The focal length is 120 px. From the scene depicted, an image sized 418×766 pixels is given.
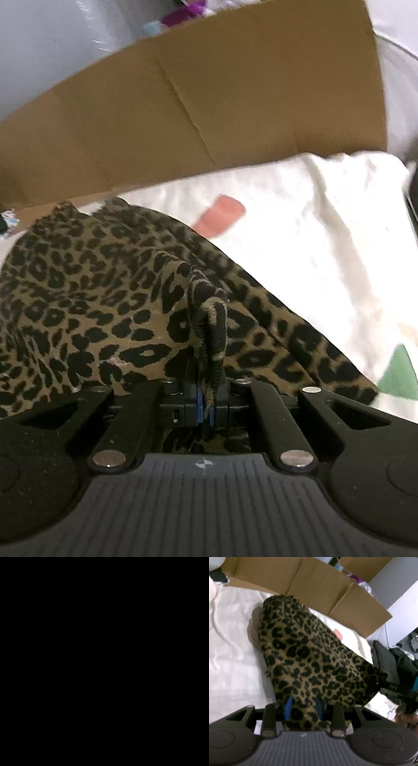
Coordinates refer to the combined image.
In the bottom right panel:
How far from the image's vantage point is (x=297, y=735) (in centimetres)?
5.3

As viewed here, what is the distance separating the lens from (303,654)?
0.253 m

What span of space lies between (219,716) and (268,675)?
0.395 ft

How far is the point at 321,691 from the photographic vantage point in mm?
252

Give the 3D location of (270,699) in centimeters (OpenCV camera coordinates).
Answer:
(-7.5, 6.6, 19.5)

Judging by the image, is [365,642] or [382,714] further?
[365,642]

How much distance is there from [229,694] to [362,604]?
0.549 m

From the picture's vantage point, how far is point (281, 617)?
24.9cm

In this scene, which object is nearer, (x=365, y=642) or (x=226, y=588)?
(x=226, y=588)

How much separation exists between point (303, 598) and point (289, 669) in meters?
0.377

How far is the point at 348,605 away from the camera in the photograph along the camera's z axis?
0.467 metres

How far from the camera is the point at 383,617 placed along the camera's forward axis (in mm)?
469

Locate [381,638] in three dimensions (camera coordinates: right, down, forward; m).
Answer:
(0.388, -0.133, 0.601)

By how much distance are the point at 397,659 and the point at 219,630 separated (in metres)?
0.802

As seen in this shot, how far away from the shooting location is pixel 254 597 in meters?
0.323

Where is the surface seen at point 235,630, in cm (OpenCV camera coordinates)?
(-17.7, -7.5, 22.8)

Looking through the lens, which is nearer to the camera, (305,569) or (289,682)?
(289,682)

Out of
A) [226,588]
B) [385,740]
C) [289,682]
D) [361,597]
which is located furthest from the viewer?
[361,597]

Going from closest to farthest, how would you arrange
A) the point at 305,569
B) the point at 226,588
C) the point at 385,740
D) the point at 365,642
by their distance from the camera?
the point at 385,740 < the point at 226,588 < the point at 305,569 < the point at 365,642

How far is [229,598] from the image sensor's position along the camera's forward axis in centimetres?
26.5

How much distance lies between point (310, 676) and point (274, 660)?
83mm

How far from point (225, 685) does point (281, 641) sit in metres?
0.143

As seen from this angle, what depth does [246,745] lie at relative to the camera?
0.129 feet
